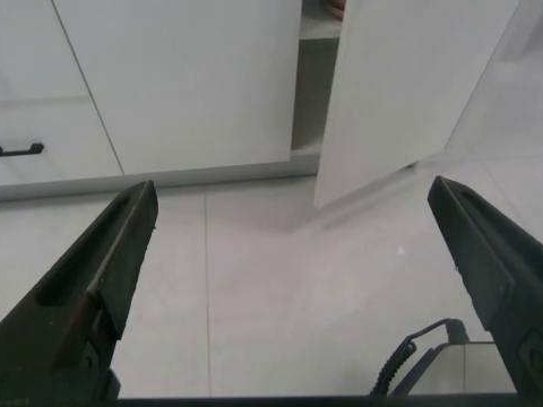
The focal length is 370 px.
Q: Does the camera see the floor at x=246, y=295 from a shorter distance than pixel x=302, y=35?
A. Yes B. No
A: B
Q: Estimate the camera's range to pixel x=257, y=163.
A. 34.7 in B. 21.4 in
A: A
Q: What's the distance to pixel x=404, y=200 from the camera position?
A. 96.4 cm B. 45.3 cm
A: A
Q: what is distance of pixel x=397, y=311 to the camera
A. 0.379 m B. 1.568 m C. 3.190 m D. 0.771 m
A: D
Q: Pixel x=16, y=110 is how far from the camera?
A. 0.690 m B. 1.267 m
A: A
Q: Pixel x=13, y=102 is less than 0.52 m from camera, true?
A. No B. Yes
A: A
